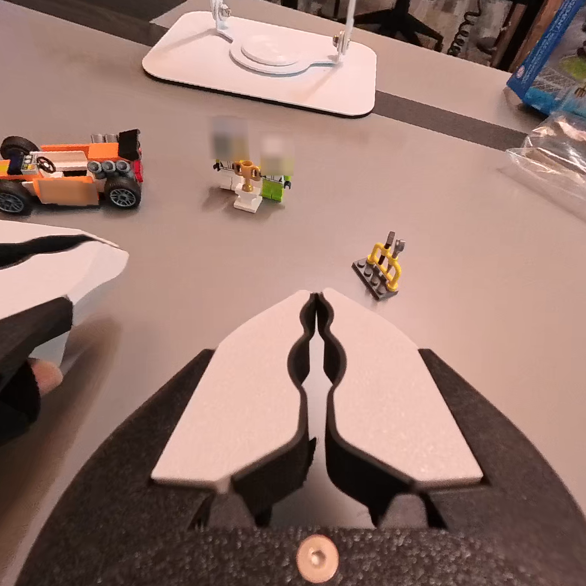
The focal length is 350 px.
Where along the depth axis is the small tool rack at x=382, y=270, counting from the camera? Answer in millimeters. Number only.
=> 220
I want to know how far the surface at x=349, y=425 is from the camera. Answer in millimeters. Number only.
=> 71
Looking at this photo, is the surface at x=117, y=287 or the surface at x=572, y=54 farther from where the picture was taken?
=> surface at x=572, y=54
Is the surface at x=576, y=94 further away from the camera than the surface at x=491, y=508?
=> yes
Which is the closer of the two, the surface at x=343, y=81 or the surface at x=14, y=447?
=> surface at x=14, y=447
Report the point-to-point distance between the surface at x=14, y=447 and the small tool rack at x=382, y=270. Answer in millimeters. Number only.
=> 208
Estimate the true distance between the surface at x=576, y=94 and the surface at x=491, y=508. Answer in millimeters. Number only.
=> 450
